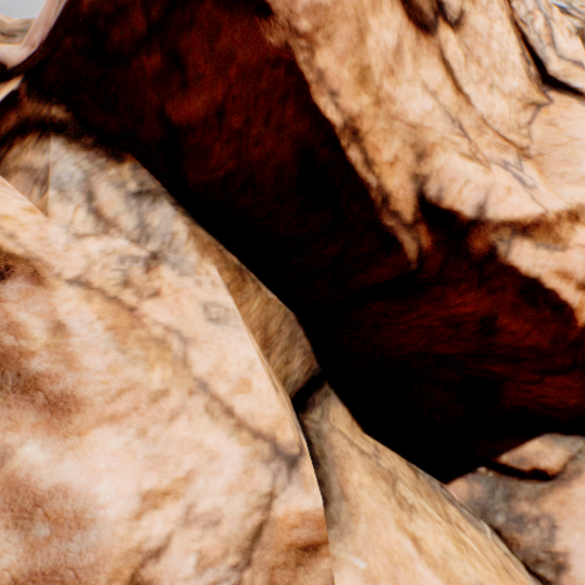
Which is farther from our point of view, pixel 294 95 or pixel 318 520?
pixel 294 95

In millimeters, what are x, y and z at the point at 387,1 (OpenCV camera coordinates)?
(1078, -3237, 4550)

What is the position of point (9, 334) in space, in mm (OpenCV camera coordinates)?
(-2027, 316, 3016)

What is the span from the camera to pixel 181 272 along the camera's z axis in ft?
13.6

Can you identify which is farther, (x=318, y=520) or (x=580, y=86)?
(x=580, y=86)

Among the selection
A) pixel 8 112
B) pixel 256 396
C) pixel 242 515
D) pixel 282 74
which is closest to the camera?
pixel 242 515

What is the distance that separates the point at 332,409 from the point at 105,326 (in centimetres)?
332

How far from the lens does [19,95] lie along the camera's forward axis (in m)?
4.67

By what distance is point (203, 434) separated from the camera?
3116mm

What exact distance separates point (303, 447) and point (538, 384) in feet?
12.7

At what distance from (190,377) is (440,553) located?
3546 millimetres

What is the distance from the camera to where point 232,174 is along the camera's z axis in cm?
472

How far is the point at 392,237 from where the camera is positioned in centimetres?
464

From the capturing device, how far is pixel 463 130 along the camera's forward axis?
17.5ft

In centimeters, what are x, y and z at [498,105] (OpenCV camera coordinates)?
(320, -288, 610)

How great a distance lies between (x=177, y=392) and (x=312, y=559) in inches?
65.5

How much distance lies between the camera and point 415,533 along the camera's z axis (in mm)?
4489

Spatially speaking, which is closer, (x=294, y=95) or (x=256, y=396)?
(x=256, y=396)

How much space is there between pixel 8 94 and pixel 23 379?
370 cm

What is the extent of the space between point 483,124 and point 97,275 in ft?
18.0

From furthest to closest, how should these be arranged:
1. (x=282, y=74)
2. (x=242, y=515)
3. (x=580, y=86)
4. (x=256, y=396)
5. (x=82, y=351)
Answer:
(x=580, y=86)
(x=282, y=74)
(x=256, y=396)
(x=82, y=351)
(x=242, y=515)

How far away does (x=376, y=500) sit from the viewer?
4.68m

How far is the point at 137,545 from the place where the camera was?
111 inches
